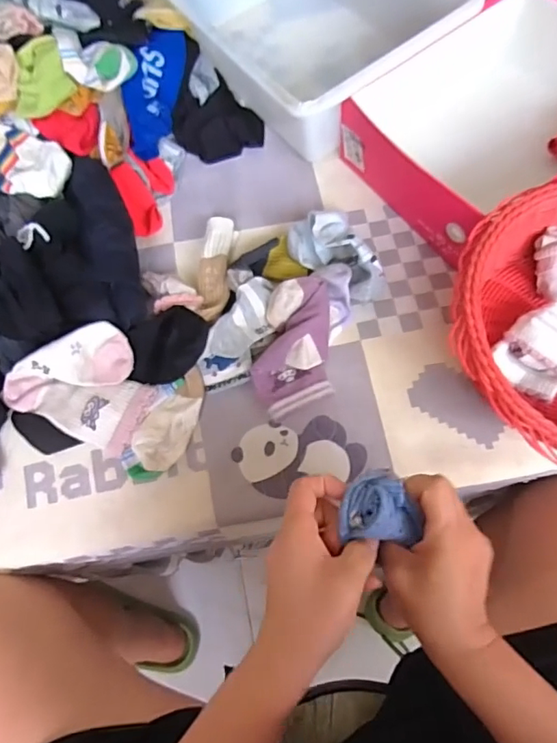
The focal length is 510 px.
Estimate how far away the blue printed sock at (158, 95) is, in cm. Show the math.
Edges: (164, 30), (138, 157)
Actual span ~ 16.1 cm
Span in pixels = sqrt((164 - 138)**2 + (157 - 30)**2) = 130 px
Depth = focal length * actual span / span in pixels = 510 * 16.1 / 130 = 63.2 cm
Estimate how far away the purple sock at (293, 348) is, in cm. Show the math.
Edges: (286, 281), (288, 413)
Actual span ~ 14.3 cm
Span in pixels = sqrt((288 - 286)**2 + (413 - 281)**2) = 132 px
Depth = focal length * actual span / span in pixels = 510 * 14.3 / 132 = 55.2 cm
